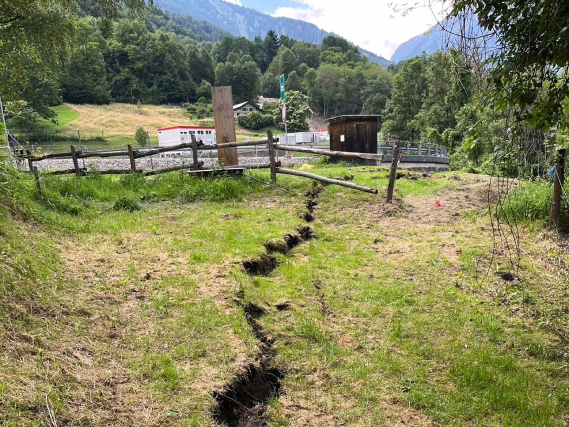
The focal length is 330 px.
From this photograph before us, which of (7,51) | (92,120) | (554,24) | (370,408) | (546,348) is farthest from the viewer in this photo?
(92,120)

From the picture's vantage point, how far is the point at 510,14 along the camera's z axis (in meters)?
1.86

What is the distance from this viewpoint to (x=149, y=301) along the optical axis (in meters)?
3.10

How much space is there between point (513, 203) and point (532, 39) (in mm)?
4490

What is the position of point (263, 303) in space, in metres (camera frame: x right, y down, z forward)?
(-0.22, 0.93, 3.45)

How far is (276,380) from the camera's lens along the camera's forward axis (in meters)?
2.60

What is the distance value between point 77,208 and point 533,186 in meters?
7.96

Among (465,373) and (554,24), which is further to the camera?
(465,373)

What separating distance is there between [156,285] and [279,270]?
5.22 feet

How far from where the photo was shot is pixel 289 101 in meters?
62.2

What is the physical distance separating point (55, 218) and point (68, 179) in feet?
11.8

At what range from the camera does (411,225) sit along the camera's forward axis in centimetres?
621

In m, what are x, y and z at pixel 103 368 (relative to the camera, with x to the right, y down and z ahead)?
(-1.18, 1.01, 2.17)

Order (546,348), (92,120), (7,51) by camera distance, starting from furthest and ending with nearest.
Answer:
(92,120) > (7,51) > (546,348)

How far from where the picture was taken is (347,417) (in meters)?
2.26

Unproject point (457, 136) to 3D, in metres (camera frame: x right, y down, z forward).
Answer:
(14.79, -6.57, 28.45)

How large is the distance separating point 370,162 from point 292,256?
1485cm

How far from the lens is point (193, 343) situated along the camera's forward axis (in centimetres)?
263

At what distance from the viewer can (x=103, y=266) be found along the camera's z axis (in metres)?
3.57

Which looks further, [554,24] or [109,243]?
[109,243]

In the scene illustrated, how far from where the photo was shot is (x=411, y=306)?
11.8 ft

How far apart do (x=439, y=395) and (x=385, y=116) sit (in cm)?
5095

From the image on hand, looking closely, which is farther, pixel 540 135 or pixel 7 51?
pixel 7 51
